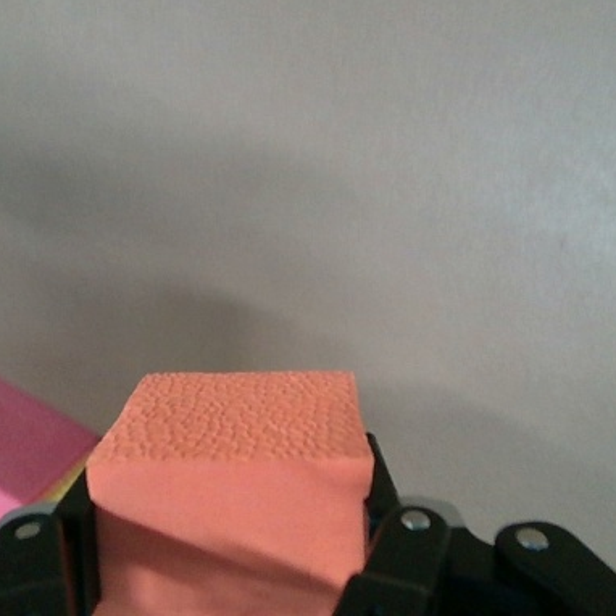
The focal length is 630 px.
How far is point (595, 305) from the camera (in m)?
0.233
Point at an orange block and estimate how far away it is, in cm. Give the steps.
Location: (229, 479)
Edges: (91, 493), (365, 493)
Size in the image = 365 - 91 = 274 px
Physical size ≈ 5.4 cm
Distance from the camera = focal length × physical size / size in the image = 630 × 5.4 / 274 = 12.4 cm
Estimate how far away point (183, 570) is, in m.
0.125
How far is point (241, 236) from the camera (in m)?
0.243
